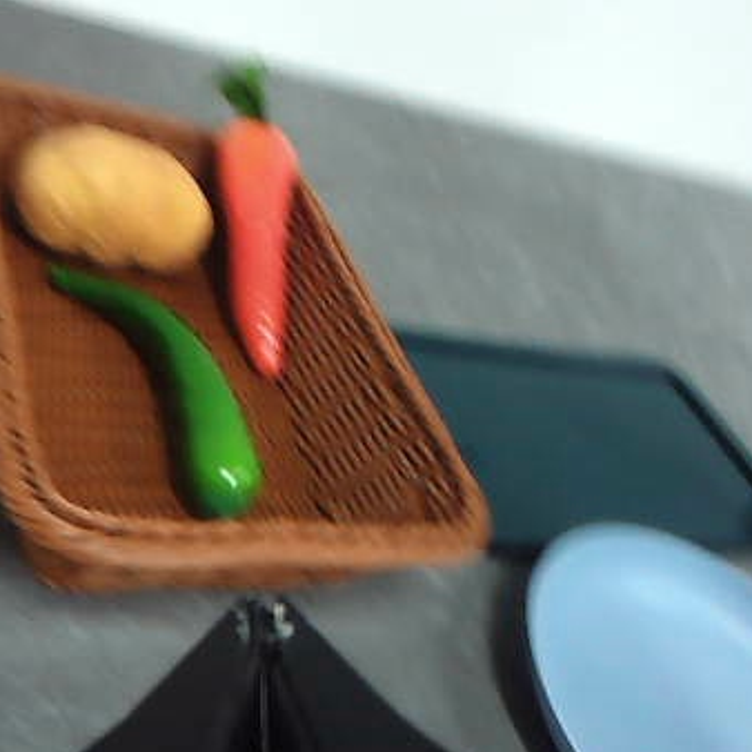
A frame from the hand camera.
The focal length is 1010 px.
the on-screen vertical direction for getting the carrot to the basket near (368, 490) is down
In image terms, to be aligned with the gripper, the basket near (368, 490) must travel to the left.
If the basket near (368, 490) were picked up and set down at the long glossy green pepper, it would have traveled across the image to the left.
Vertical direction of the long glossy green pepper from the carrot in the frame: down
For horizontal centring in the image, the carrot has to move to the right.
